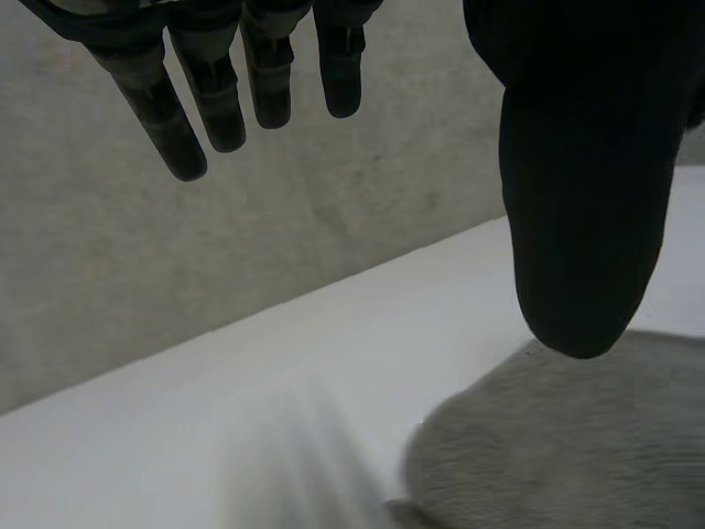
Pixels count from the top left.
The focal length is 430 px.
Pixel (238, 288) is at a depth of 26 inches.
The estimated depth of pixel (444, 87) from the camera is 28 inches.
Going straight from pixel (336, 158) to pixel (444, 87) covers 9 inches.
